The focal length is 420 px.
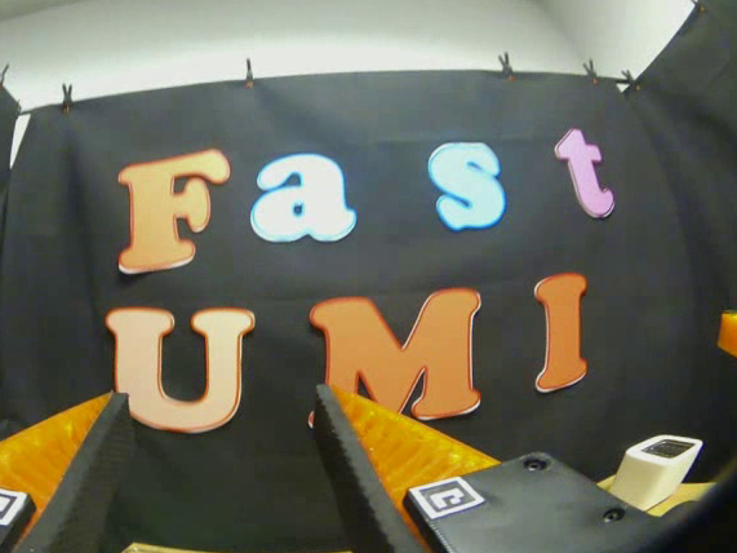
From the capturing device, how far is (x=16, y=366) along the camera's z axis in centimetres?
51.6

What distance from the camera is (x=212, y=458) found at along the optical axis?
1.860 ft

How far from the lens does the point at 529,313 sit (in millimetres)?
681

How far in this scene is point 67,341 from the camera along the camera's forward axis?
1.856ft
